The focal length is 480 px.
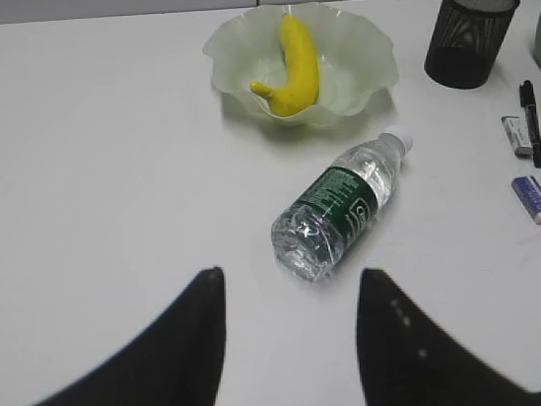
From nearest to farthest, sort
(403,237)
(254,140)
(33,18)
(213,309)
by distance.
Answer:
(213,309) < (403,237) < (254,140) < (33,18)

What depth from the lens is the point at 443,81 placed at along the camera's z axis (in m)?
0.568

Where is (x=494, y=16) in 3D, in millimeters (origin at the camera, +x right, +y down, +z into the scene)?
(233, -194, 493)

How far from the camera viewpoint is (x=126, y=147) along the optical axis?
498 mm

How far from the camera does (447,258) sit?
16.42 inches

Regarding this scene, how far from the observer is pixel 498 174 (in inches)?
18.90

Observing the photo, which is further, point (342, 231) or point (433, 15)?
point (433, 15)

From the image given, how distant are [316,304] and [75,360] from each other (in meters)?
0.181

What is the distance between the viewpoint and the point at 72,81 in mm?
565

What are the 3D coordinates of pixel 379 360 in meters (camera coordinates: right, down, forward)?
(0.022, 0.031, 0.099)

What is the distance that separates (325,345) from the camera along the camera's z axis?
36.8 centimetres

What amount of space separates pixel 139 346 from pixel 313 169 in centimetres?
40.5

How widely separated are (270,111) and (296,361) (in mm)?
239

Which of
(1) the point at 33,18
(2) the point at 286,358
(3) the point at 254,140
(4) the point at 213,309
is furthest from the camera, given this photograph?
(1) the point at 33,18

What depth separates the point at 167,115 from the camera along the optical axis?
1.739 feet

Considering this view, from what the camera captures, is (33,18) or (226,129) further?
(33,18)

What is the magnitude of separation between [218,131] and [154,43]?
189 mm

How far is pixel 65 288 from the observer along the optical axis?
1.301ft

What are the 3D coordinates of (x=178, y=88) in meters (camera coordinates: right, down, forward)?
(-0.107, -0.134, 0.561)

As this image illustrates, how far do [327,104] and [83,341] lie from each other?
341 millimetres

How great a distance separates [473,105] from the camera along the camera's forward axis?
0.548m

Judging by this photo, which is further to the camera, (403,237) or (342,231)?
(403,237)

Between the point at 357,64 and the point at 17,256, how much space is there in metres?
0.403
